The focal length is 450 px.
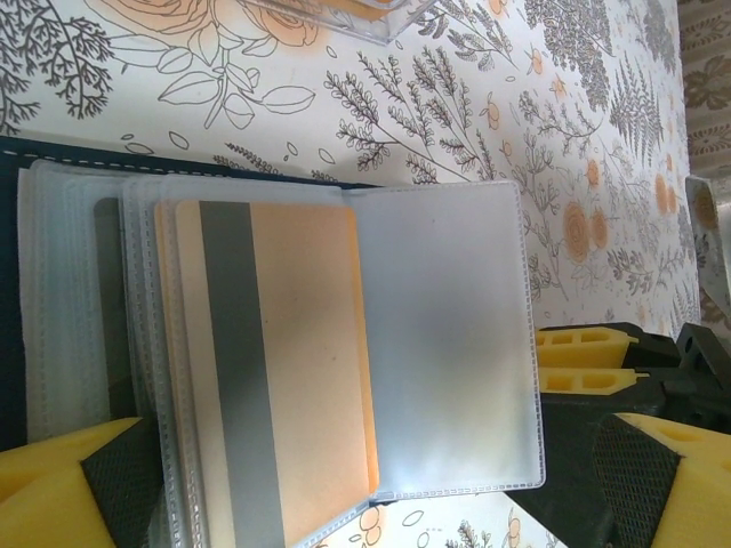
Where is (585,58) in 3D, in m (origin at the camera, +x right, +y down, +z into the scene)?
(0.153, -0.153, 0.312)

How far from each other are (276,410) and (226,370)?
1.8 cm

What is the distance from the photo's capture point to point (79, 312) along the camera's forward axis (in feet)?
0.310

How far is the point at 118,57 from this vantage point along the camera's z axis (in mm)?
104

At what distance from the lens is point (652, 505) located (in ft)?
0.248

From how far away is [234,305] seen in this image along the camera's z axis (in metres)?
0.102

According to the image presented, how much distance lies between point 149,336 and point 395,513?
111 mm

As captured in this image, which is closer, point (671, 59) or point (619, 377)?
point (619, 377)

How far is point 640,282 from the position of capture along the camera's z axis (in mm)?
367

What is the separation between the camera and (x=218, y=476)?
0.100 m

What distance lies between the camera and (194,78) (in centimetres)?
11.7

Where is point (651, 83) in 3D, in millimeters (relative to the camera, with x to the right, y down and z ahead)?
(276, -187, 431)

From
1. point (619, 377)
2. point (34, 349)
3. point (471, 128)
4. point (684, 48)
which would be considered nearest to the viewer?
point (34, 349)

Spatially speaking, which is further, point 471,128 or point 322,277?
point 471,128

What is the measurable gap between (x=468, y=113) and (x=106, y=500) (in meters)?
0.194

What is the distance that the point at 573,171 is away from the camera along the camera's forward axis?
0.934 ft

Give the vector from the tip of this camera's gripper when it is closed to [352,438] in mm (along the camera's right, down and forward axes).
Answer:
(-7, 12, 31)

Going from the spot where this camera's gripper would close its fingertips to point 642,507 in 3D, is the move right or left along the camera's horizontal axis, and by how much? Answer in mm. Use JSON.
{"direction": "right", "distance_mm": 47}

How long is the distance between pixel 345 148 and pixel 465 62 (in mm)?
94

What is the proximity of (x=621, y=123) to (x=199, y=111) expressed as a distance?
0.358 metres

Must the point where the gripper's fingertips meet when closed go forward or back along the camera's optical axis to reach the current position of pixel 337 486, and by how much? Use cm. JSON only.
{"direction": "forward", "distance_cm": 2.8}

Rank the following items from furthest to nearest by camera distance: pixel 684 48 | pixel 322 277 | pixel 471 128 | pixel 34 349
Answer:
pixel 684 48 > pixel 471 128 > pixel 322 277 > pixel 34 349

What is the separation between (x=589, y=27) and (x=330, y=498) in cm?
35.9

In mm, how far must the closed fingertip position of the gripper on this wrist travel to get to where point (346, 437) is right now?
33

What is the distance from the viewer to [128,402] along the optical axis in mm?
98

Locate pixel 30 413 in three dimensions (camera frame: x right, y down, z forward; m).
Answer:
(-0.068, 0.028, 0.088)

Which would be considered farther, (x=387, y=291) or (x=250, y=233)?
(x=387, y=291)
